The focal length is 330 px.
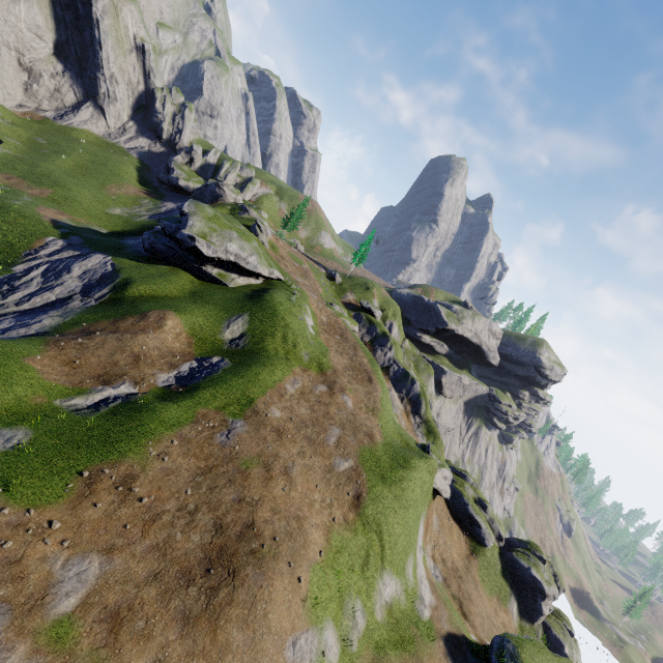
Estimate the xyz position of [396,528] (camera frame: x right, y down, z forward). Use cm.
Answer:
(438, 1335, 2242)

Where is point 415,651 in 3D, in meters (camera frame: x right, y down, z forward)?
(4.95, 18.75, 19.45)

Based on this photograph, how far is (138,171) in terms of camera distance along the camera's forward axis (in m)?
62.8

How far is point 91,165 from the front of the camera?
5628cm

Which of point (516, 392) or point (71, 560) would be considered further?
point (516, 392)

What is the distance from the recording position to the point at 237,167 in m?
67.7

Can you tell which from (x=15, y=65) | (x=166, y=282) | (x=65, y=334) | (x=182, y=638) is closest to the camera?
(x=182, y=638)

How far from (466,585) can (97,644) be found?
101 ft

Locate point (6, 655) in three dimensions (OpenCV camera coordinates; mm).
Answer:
(-9307, 9277, 9500)

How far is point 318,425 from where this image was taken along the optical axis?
2527 cm

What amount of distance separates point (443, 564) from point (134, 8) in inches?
4140

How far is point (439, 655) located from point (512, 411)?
215ft

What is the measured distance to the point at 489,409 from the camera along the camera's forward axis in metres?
75.0

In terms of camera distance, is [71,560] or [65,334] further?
[65,334]

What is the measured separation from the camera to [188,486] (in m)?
16.6

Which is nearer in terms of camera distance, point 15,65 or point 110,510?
point 110,510

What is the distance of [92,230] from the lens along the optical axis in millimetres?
43344

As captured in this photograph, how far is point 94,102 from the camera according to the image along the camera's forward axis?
64250 millimetres

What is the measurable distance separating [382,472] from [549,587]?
26.1 metres

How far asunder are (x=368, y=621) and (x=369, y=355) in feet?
85.6

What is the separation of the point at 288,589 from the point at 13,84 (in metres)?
88.3

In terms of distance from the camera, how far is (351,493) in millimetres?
21875

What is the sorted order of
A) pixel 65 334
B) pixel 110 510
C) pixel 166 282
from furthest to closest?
1. pixel 166 282
2. pixel 65 334
3. pixel 110 510
